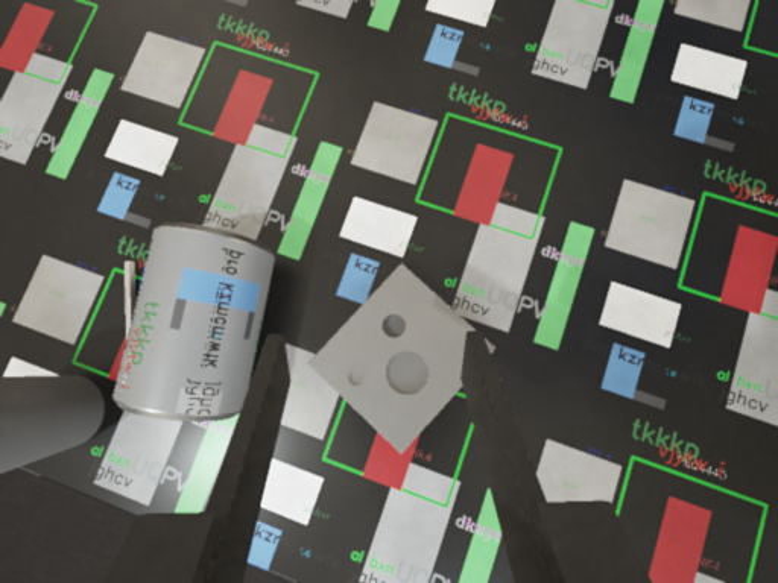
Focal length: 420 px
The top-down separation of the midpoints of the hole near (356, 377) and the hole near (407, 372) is 3.4 centimeters.
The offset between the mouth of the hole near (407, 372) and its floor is 0.4 centimeters.
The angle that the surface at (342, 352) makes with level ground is 0 degrees.
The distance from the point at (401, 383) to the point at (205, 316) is 13.1 centimeters.
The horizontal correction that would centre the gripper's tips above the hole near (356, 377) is 2.7 centimeters.
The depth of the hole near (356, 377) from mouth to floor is 0.3 centimeters.
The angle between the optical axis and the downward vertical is 8 degrees.
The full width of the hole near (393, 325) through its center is 1.6 centimeters.
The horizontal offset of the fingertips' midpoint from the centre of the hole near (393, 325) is 1.9 centimeters.
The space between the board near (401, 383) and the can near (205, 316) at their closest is 3.5 centimeters.
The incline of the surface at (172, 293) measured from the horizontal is 2 degrees.
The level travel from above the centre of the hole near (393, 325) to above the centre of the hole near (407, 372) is 3.3 centimeters.
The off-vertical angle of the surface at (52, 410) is 3 degrees.
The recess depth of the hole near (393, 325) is 0.8 centimeters.
